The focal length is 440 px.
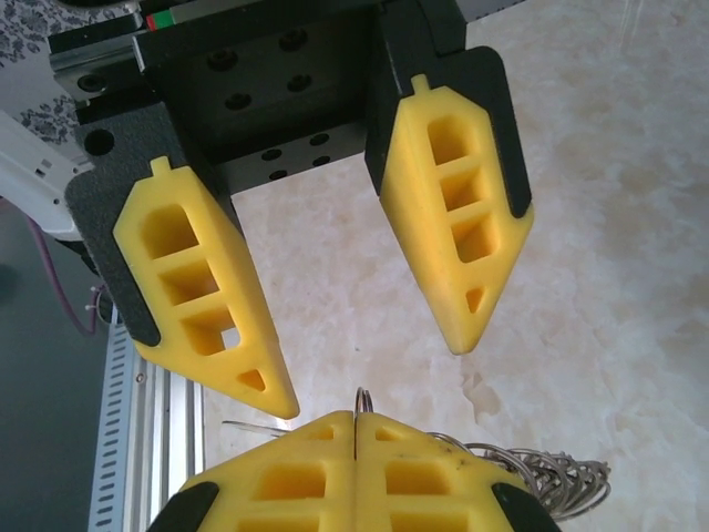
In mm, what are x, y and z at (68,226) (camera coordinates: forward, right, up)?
(397, -263, 40)

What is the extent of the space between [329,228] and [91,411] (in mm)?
346

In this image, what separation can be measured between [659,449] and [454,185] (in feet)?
1.155

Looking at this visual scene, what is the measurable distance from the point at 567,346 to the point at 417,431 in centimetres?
36.0

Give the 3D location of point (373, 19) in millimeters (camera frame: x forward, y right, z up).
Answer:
(100, 4, 58)

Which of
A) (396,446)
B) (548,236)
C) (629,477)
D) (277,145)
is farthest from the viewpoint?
(548,236)

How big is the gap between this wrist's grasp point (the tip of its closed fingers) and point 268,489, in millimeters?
27

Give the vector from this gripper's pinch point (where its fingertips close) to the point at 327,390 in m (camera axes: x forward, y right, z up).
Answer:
(0.338, -0.028, -0.083)

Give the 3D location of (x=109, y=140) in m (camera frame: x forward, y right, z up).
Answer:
(0.095, -0.054, 0.029)

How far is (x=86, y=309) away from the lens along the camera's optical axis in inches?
22.43

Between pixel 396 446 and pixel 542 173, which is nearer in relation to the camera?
pixel 396 446

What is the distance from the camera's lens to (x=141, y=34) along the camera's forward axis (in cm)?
9.4

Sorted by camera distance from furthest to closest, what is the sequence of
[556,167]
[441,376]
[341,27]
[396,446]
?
[556,167], [441,376], [341,27], [396,446]

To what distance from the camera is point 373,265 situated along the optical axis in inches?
19.13

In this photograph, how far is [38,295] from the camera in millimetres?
613

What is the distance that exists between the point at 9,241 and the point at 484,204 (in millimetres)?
832

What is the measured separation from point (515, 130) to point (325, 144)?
6.3cm

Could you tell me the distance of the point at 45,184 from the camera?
0.370 m

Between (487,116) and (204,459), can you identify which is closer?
(487,116)

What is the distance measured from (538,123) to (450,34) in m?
0.479

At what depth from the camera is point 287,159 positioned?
0.142m

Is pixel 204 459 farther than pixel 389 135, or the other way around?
pixel 204 459

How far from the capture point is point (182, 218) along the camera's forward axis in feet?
0.322

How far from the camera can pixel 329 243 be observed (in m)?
0.517

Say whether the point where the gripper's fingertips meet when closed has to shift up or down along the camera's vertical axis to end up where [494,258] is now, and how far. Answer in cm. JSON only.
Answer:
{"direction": "up", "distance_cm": 3.8}

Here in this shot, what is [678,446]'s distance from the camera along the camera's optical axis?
13.15 inches

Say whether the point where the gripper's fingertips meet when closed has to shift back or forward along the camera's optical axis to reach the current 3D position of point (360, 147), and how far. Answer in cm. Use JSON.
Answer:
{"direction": "forward", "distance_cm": 6.1}
